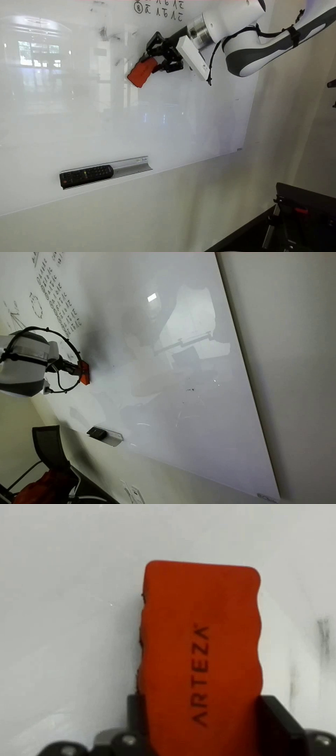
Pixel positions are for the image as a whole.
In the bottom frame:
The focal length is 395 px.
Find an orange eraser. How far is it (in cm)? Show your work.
Position in the image: (203, 658)
Edge pixels: (137, 686), (262, 681)
Size in pixels = √((262 - 137)² + (686 - 681)²) = 125 px
True size ≈ 5.3 cm
Depth = focal length · true size / size in pixels = 395 · 5.3 / 125 = 16.7 cm
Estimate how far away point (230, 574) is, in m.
0.177
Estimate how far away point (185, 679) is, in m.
0.164
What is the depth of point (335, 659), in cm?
21.3
